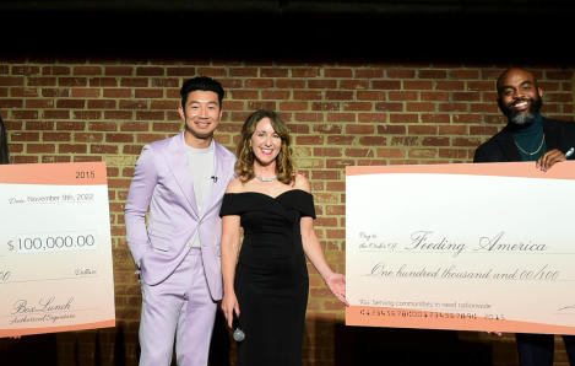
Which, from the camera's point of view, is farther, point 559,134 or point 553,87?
point 553,87

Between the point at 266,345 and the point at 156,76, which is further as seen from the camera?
the point at 156,76

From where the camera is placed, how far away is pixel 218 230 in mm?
2962

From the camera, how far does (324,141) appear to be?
425cm

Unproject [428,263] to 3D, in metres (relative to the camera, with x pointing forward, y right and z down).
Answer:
(2.95, 0.63, 0.36)

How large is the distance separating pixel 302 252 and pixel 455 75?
2.04 meters

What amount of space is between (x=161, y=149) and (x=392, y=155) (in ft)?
6.08

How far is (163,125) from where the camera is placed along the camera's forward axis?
4188mm

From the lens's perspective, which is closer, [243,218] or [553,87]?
[243,218]

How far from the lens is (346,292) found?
9.76 feet

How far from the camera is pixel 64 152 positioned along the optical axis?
410 cm

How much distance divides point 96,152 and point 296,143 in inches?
51.5

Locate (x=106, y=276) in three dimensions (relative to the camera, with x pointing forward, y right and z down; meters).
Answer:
(2.85, -0.82, 0.42)

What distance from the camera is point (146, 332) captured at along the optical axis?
289 centimetres

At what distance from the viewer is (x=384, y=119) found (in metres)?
4.30

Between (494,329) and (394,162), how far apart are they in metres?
1.66

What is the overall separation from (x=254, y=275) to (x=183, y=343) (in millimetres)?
455

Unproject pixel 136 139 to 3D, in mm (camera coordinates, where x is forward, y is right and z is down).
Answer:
(4143, -985, -284)

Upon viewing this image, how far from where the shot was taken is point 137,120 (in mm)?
4166

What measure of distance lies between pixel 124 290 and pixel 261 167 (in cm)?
169

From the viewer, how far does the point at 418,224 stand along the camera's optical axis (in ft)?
9.74
